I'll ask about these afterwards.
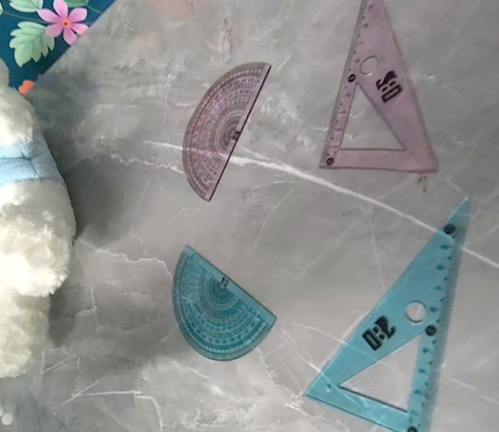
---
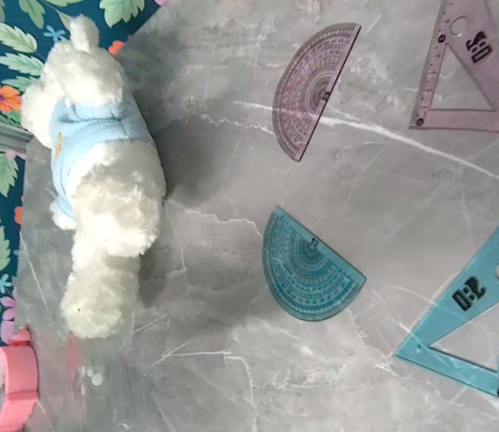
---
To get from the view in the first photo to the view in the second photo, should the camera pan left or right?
Left.
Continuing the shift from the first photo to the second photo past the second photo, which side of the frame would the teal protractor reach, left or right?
Right.
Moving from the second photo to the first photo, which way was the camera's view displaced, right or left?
Right.
